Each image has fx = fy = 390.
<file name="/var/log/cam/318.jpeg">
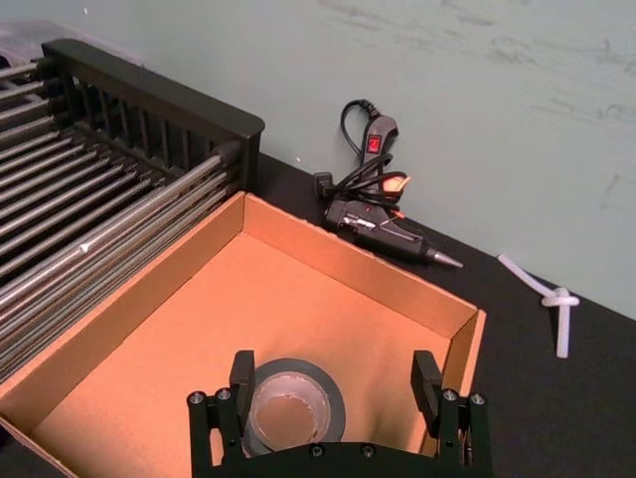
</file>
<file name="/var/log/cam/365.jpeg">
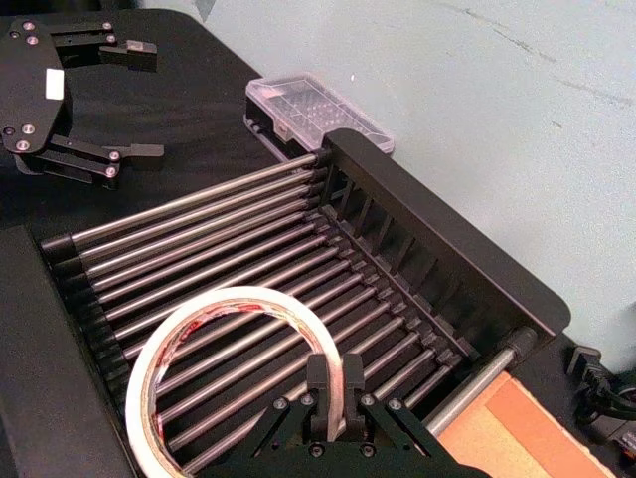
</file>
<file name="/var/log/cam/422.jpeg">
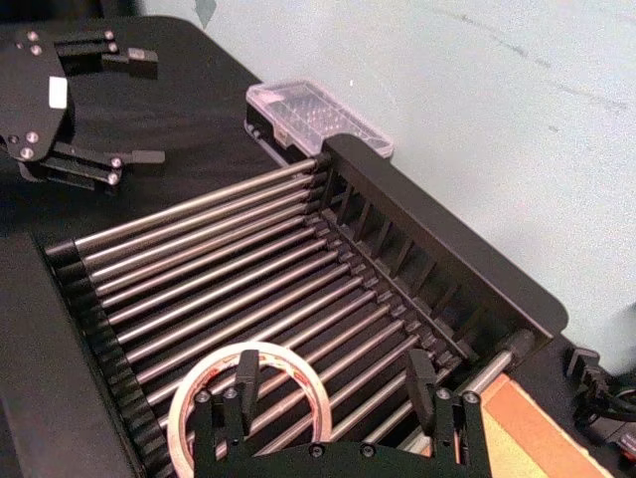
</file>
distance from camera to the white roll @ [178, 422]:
0.208 meters
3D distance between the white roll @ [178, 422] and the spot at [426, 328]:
0.185 meters
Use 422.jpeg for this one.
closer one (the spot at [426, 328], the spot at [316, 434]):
the spot at [316, 434]
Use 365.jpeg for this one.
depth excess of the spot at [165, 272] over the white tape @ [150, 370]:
0.116 meters
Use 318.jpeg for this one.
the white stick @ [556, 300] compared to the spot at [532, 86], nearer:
the spot at [532, 86]
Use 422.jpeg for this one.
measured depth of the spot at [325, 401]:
0.239 meters
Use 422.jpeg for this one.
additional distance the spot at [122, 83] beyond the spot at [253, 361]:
0.321 meters
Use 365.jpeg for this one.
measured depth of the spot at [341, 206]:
0.338 meters
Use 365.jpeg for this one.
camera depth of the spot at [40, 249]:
0.204 meters
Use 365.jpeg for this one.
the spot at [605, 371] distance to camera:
0.303 meters
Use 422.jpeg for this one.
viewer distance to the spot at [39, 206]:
0.337 meters
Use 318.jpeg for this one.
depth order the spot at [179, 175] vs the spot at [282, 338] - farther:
the spot at [179, 175]
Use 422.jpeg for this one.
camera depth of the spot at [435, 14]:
0.325 meters
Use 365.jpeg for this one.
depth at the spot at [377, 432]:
0.147 meters
